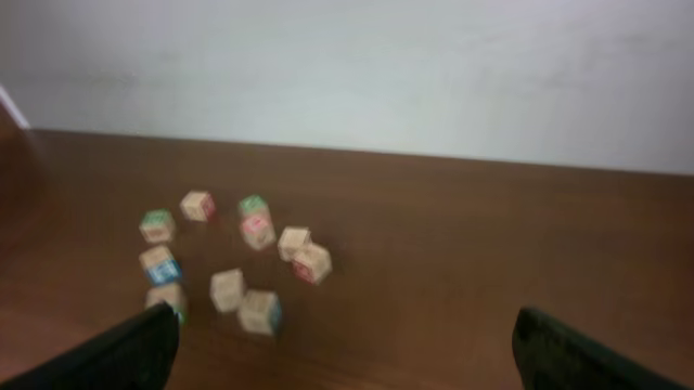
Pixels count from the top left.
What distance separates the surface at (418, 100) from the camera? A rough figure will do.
23 inches

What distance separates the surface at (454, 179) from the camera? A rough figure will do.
22 inches

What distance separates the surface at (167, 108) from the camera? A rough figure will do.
29 inches

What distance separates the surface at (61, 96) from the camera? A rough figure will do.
32 inches

